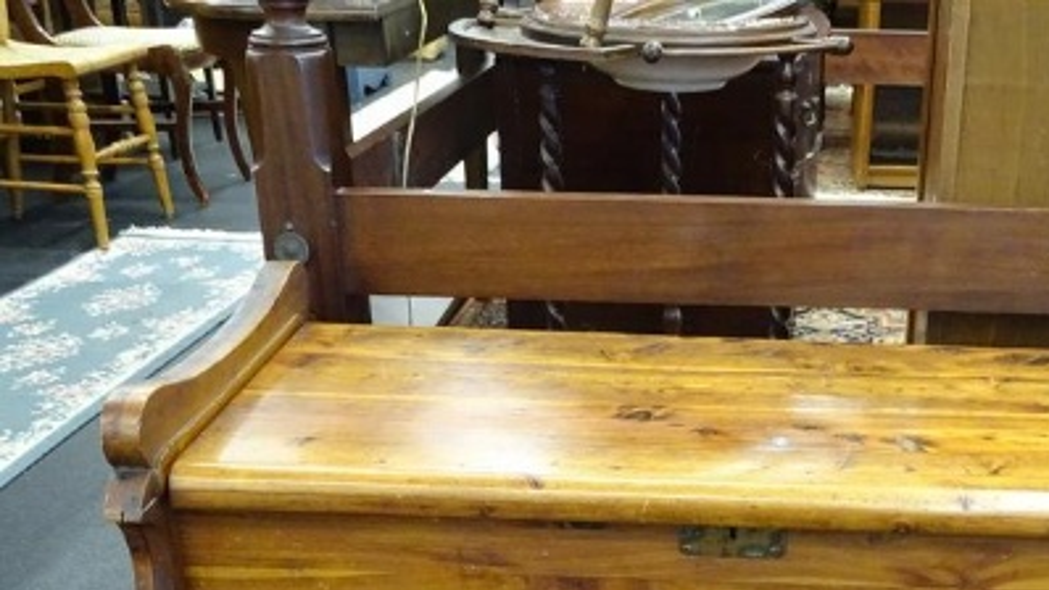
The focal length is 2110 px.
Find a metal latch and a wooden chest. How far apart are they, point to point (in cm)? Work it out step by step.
Metal latch: pixel (731, 541), depth: about 209.8 cm
Wooden chest: pixel (739, 564), depth: about 211.2 cm
Offset across the image: about 2.5 cm
Depth offset = 211.2 - 209.8 = 1.4 cm
Distance = sqrt(offset across the image^2 + depth offset^2) = sqrt(2.5^2 + 1.4^2) = 2.9 cm
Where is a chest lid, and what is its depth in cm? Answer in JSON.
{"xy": [747, 435], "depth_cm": 218.6}
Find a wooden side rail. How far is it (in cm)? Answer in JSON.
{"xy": [850, 254], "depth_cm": 248.3}
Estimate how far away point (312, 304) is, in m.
2.514
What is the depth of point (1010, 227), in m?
2.449
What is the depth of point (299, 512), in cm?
209.4
